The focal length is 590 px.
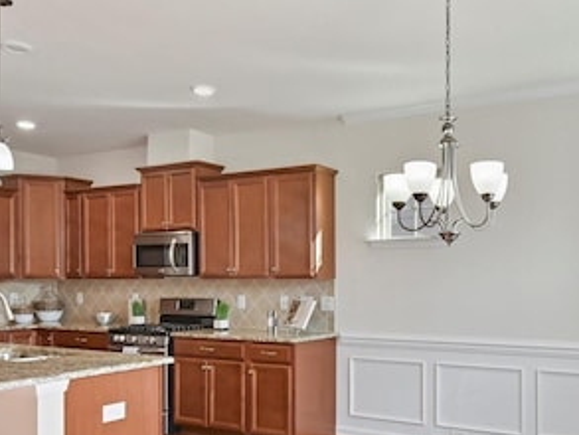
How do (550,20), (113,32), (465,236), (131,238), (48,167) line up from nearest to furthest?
(550,20), (113,32), (465,236), (131,238), (48,167)

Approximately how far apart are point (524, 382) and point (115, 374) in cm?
272

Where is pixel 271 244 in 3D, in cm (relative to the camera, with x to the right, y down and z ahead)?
(-12, 25, 524)

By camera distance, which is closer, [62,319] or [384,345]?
[384,345]

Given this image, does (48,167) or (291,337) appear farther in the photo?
(48,167)

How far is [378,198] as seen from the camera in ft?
16.3

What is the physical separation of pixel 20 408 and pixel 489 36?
3.07 m

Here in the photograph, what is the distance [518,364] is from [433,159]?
5.71 ft

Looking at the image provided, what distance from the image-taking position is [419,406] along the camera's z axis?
446 cm

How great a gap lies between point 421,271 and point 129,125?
9.82 feet

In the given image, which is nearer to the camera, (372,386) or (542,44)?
(542,44)

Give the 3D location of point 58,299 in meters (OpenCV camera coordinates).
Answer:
(-2.53, 0.97, 7.18)

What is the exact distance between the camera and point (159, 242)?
19.3 ft

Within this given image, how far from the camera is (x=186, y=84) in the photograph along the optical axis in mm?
4570

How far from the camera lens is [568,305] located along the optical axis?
3879mm

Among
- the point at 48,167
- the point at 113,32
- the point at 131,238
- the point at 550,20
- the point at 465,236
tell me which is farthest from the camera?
the point at 48,167

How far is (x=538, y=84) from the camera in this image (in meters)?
4.13

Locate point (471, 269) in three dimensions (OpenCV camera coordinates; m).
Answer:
(1.39, 0.40, 4.35)

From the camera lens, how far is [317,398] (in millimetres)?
4716

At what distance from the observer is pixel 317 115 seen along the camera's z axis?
5.21 meters

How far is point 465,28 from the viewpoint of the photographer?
3.33 metres

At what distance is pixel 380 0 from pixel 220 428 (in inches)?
137

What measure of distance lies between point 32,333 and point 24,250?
0.87 m
